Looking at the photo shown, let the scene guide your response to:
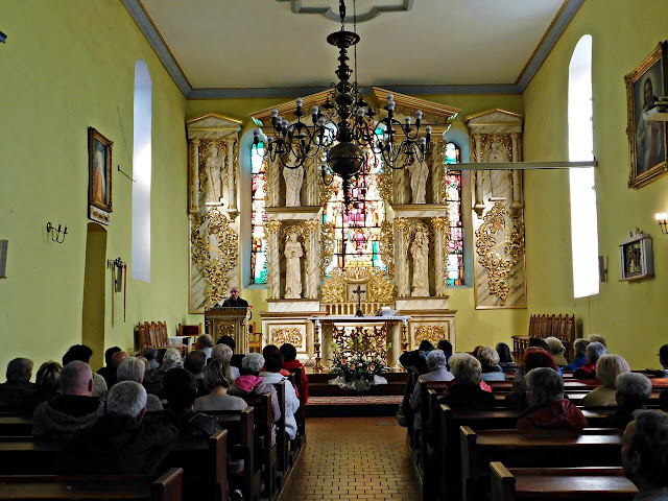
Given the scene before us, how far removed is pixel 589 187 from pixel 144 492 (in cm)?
1038

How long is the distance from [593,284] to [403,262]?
3902 mm

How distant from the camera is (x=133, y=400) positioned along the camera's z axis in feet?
10.5

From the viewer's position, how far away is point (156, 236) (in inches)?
489

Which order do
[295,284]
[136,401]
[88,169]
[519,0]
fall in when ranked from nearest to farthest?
[136,401] < [88,169] < [519,0] < [295,284]

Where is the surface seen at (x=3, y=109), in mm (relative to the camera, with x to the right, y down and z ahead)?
(-3076, -1317, 6789)

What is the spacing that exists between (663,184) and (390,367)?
5.42 meters

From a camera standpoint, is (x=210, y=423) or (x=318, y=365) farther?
(x=318, y=365)

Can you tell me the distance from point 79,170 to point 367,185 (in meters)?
7.39

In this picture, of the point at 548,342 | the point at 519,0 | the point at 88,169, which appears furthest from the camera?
the point at 519,0

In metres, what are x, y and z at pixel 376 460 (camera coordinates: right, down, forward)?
(0.38, 1.88, 6.52)

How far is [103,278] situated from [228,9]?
15.6ft

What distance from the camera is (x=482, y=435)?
3393 millimetres

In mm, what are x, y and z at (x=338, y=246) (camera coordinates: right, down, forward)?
(97, -75, 15039)

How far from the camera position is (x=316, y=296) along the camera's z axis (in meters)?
14.3

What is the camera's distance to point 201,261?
580 inches

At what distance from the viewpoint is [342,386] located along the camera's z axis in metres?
9.89

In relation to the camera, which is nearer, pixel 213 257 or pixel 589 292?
pixel 589 292

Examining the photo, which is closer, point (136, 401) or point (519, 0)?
point (136, 401)

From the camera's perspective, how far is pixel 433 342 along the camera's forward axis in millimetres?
13844

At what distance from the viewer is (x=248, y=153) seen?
1542cm

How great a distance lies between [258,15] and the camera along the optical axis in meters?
11.7

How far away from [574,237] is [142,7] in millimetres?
7678
